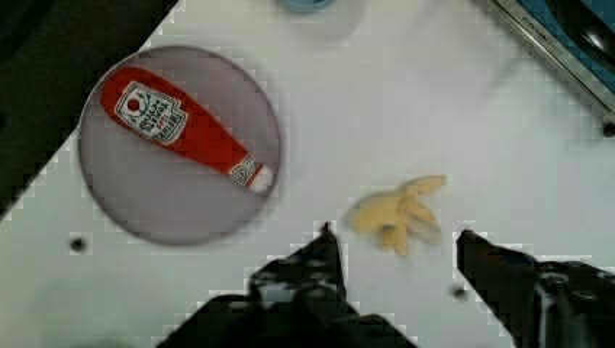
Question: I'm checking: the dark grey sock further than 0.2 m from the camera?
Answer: Dark grey sock not found

